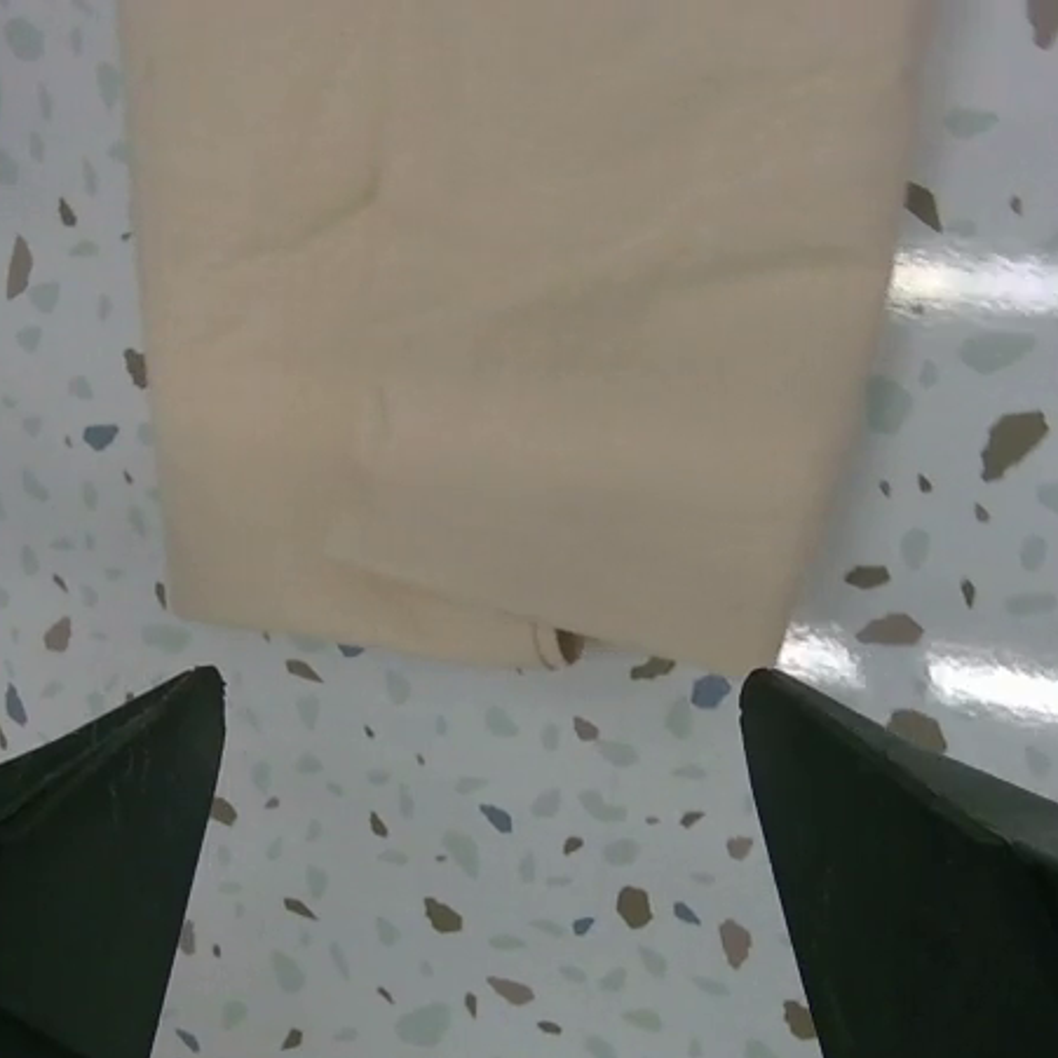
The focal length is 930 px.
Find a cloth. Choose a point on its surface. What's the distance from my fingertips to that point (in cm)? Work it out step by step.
Where the fingertips would meet: pixel (481, 689), depth ~ 14.9 cm
Cloth: pixel (514, 280), depth ~ 29.4 cm
Forward = object depth - fingertip depth = 29.4 - 14.9 = 14.5 cm
Right of the fingertips ~ 0.9 cm
Down from the fingertips ~ -11.3 cm
Total distance = sqrt(forward**2 + right**2 + down**2) = sqrt(14.5**2 + 0.9**2 + (-11.3)**2) = 18.4 cm
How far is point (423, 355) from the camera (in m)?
0.316
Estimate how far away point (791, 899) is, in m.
0.125
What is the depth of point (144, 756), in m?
0.114
